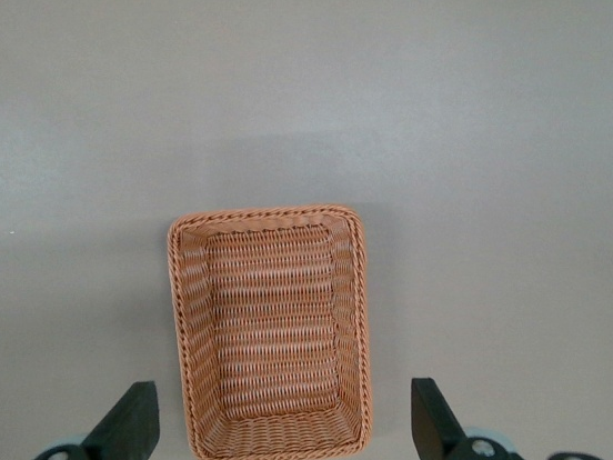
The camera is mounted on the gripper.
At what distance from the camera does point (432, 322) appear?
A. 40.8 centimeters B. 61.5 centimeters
B

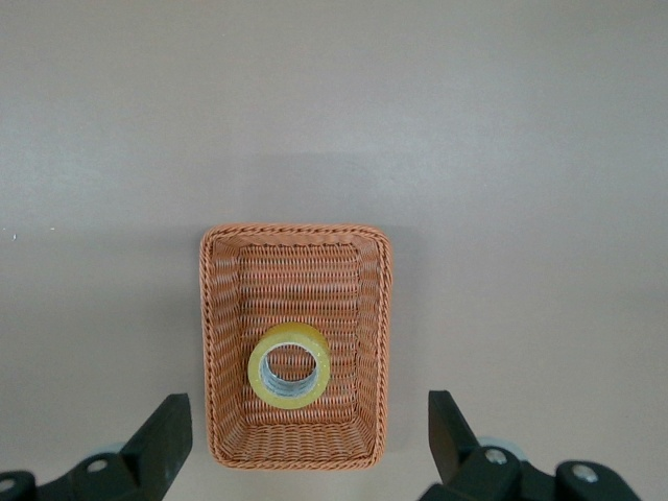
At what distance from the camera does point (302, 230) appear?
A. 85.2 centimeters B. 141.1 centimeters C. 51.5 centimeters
C

